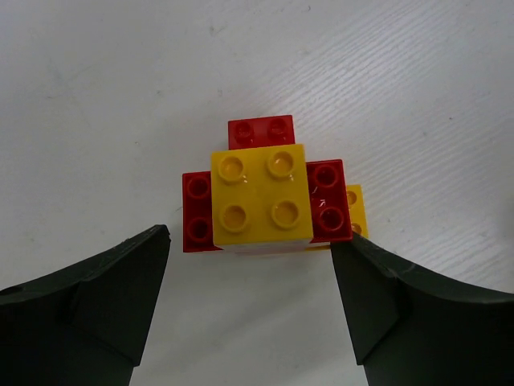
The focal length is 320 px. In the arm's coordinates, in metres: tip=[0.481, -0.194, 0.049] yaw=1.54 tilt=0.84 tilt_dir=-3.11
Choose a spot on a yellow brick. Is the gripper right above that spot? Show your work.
Yellow brick: pixel (259, 196)
Spot straight below the gripper: (247, 231)
Gap right in the image ~ 0.008 m
Gap up in the image ~ 0.018 m
Image right, in the arm's axes = (cos(yaw), sin(yaw)) = (cos(1.54), sin(1.54)) = (0.031, 1.000)
Image up, in the arm's axes = (-sin(yaw), cos(yaw)) = (-1.000, 0.031)
Move = gap right * image right + gap up * image up = 0.008 * (0.031, 1.000) + 0.018 * (-1.000, 0.031) = (-0.018, 0.009) m
Goal = tip + move = (0.481, -0.194) + (-0.018, 0.009) = (0.463, -0.185) m
Length of the move = sqrt((-0.018)**2 + 0.009**2) = 0.02012 m
Lined up (within 0.02 m)? 0.02012 >= 0.02, so no
